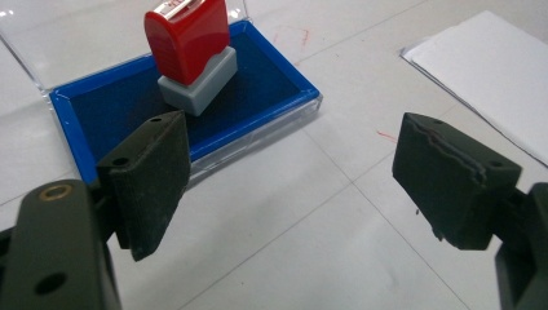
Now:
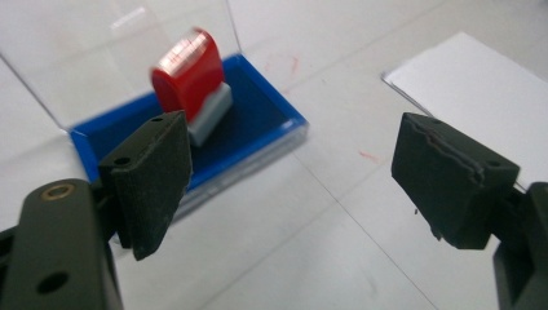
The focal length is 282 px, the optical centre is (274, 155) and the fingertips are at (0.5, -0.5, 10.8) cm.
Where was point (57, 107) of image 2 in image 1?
[39, 69]
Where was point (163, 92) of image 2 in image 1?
[161, 51]
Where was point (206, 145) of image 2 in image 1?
[205, 113]
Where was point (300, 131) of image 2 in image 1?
[311, 105]
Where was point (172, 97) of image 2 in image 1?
[171, 58]
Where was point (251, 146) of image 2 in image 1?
[257, 119]
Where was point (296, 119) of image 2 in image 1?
[308, 92]
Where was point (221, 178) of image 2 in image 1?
[222, 153]
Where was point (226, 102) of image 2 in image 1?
[231, 68]
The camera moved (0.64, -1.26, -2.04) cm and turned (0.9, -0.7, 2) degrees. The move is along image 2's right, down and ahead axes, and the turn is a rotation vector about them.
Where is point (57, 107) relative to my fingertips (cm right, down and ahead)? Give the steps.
In image 1: (39, 69)
Lens distortion: small
Corrected for the turn = (39, 69) rotated by (-0.9, 0.7, -2) degrees = (43, 83)
Parallax in y = 83 − 107 = -24 px
Pixels from centre = 83 − 155 = -72 px
Depth = (focal length × move down − pixels from centre × move ahead) ÷ parallax = (282 × (-1.26) − (-72) × (-2.04)) ÷ (-24) = (-355.32 − 146.88) ÷ (-24) = -502.2 ÷ (-24) = 20.9 cm
Right of the camera ≈ -16.3 cm
Down from the camera ≈ -3.6 cm
Offset = (right, down, depth) − fingertips = (-16.3, -3.6, 20.9) − (0.5, -0.5, 10.8) = (-16.8, -3.1, 10.1) cm
Between the fingers? no
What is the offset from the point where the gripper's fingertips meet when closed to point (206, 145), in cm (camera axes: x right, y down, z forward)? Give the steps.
In image 1: (205, 113)
Lens distortion: small
Corrected for the turn = (205, 113) rotated by (-0.9, 0.7, -2) degrees = (207, 120)
Parallax in y = 120 − 145 = -25 px
Pixels from centre = 120 − 155 = -35 px
Depth = (focal length × move down − pixels from centre × move ahead) ÷ parallax = (282 × (-1.26) − (-35) × (-2.04)) ÷ (-25) = (-355.32 − 71.4) ÷ (-25) = -426.72 ÷ (-25) = 17.1 cm
Right of the camera = (x − centre x) × depth ÷ focal length = (206 − 274) × 17.1 ÷ 282 = -4.1 cm
Down from the camera = (y − centre y) × depth ÷ focal length = (145 − 155) × 17.1 ÷ 282 = -0.6 cm
Offset = (right, down, depth) − fingertips = (-4.1, -0.6, 17.1) − (0.5, -0.5, 10.8) = (-4.6, -0.1, 6.3) cm
Between the fingers? no
